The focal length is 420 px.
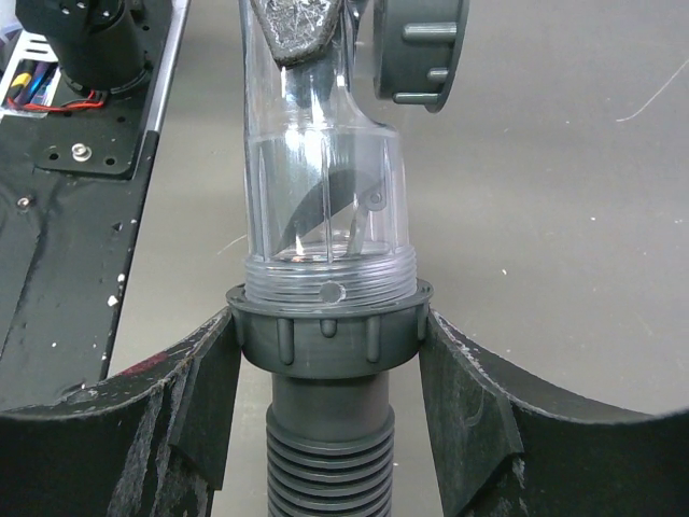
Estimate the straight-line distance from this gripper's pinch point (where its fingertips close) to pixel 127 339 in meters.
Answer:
0.198

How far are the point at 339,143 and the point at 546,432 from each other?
8.4 centimetres

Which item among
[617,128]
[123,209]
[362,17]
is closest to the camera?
[362,17]

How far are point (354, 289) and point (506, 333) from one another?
242mm

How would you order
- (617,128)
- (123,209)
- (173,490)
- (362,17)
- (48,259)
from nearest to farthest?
(173,490), (362,17), (48,259), (123,209), (617,128)

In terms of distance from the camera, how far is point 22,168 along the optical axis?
1.022 ft

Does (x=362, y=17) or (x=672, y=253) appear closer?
(x=362, y=17)

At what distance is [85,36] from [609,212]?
438 mm

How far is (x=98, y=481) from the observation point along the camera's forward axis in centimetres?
5.8

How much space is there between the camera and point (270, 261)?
0.119 metres

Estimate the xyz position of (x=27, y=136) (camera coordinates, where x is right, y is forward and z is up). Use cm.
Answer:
(-24.5, 32.2, 9.7)

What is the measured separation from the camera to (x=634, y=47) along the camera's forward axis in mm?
464

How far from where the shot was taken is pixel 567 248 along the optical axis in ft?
1.168

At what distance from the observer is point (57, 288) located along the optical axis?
28.5 centimetres

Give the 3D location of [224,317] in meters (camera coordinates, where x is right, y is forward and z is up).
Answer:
(-0.038, 0.132, -0.017)

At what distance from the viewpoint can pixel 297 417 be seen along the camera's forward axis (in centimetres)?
12.7

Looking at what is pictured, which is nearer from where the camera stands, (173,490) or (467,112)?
(173,490)

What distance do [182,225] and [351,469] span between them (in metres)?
0.243

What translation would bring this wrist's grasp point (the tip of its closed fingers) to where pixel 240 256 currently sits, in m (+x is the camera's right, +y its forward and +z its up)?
(-0.074, 0.165, 0.024)

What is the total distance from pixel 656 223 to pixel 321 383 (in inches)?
15.47

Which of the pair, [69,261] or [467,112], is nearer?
[69,261]

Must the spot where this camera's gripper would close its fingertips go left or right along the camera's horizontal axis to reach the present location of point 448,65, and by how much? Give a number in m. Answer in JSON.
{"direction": "right", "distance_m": 0.032}

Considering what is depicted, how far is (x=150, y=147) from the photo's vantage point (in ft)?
1.104

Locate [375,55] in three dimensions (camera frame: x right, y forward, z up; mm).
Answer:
(8, 116, 57)

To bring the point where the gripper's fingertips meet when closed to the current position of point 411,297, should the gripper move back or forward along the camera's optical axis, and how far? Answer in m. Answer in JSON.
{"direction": "back", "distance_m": 0.021}

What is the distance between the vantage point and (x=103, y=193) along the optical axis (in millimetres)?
316

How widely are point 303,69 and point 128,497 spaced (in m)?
0.101
